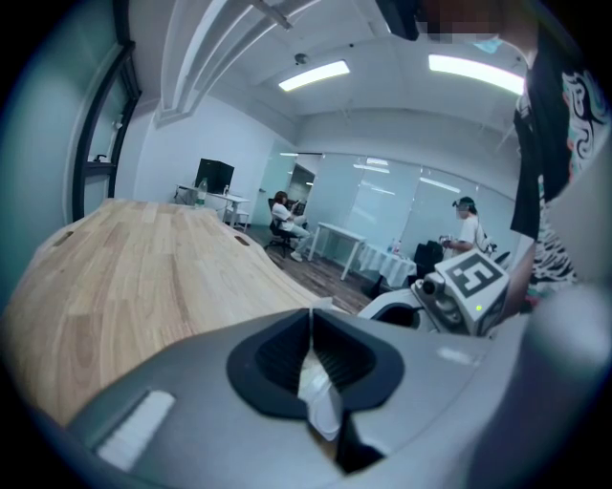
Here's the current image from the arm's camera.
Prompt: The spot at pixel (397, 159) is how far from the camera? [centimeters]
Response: 239.0 centimeters

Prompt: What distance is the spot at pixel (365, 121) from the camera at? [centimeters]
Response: 267.1 centimeters

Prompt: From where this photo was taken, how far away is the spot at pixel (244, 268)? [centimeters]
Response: 40.7 centimeters

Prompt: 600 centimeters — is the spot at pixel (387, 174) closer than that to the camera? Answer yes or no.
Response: yes

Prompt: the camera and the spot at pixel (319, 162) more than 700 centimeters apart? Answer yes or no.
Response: no

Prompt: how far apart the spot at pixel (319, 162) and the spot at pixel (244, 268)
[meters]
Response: 3.675 meters

